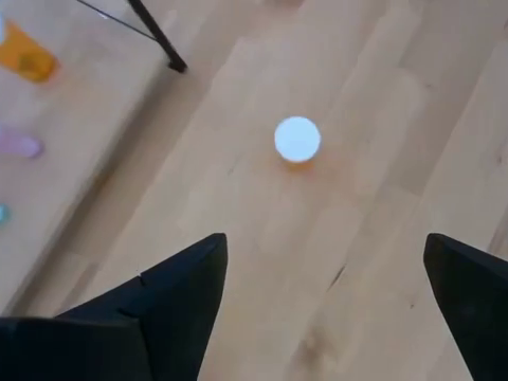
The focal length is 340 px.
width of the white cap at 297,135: 4 centimetres
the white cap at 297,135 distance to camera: 33 centimetres
